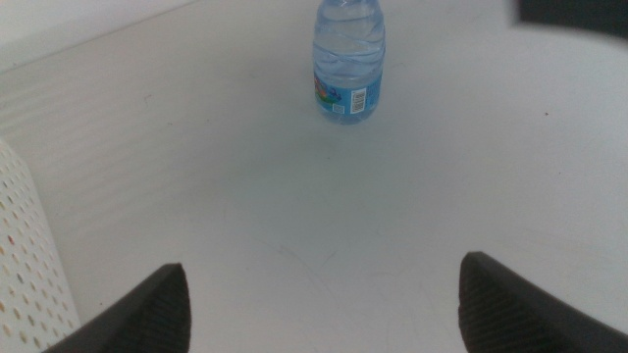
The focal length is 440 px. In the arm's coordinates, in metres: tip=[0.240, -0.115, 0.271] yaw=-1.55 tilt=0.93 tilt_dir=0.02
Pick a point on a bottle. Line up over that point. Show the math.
Bottle: at (349, 59)
Where the gripper would land: below the picture
Error right in the picture ~ 0.027 m
Error up in the picture ~ 0.245 m
Picture right, in the arm's axes = (cos(yaw), sin(yaw)) = (cos(-1.55), sin(-1.55)) = (0.021, -1.000)
Picture up, in the arm's axes = (-sin(yaw), cos(yaw)) = (1.000, 0.021)
Move = error right * picture right + error up * picture up = 0.027 * (0.021, -1.000) + 0.245 * (1.000, 0.021) = (0.246, -0.022) m
New position = tip + move = (0.240, -0.115) + (0.246, -0.022) = (0.486, -0.137) m
Distance to move = sqrt(0.246**2 + (-0.022)**2) = 0.247 m
Lined up before moving (within 0.02 m)? 0.247 >= 0.02, so no
